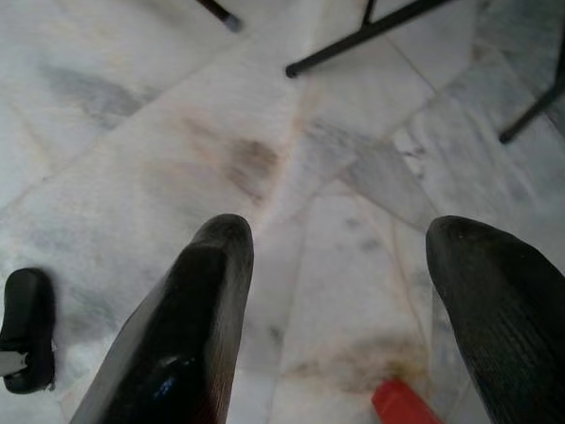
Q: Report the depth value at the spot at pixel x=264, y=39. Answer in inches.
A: approx. 28.4 in
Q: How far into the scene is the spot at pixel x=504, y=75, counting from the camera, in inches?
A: approx. 30.4 in
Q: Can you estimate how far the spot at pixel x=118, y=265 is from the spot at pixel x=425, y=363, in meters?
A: approx. 0.562 m
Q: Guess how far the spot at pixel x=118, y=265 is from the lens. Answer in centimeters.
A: approx. 65.7 cm
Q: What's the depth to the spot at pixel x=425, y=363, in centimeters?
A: approx. 67.1 cm
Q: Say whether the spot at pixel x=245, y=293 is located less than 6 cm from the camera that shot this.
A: no
